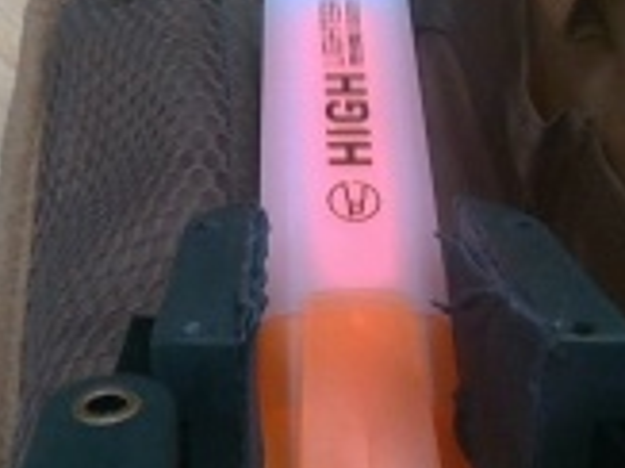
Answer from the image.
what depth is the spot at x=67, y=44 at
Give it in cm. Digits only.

18.1

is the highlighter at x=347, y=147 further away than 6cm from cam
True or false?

true

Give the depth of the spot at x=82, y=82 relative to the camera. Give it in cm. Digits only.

17.3

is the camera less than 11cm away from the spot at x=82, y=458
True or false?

true

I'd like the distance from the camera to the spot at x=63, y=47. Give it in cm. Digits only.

18.1

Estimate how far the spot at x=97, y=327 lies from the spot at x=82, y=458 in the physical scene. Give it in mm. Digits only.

72

